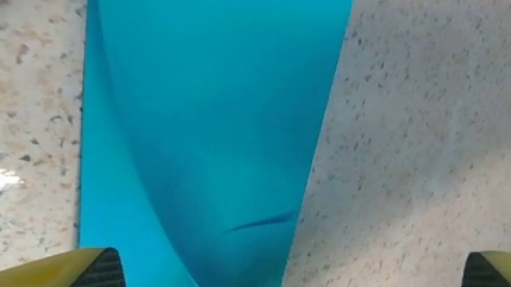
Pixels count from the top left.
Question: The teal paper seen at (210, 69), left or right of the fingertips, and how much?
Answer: 2.6cm left.

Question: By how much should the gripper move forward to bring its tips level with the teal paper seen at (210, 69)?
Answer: 8.9cm.

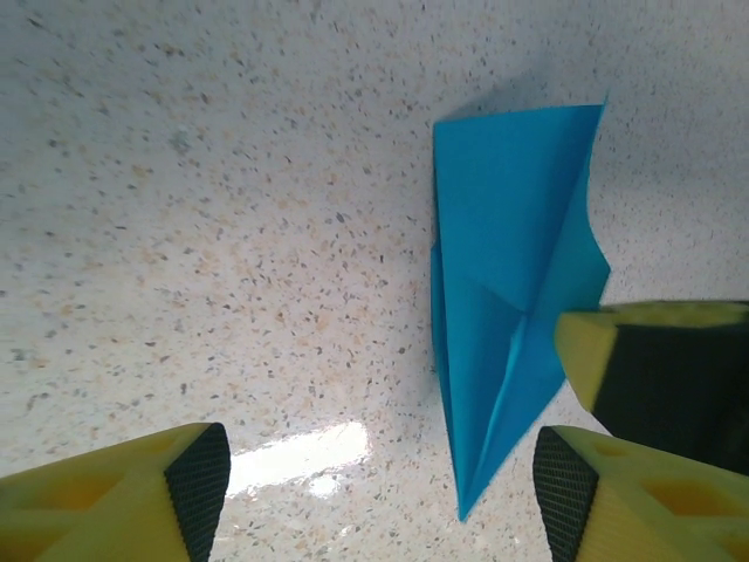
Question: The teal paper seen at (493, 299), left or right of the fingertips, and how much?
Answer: 5.6cm right.

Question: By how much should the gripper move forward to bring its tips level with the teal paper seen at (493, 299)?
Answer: 13.4cm.

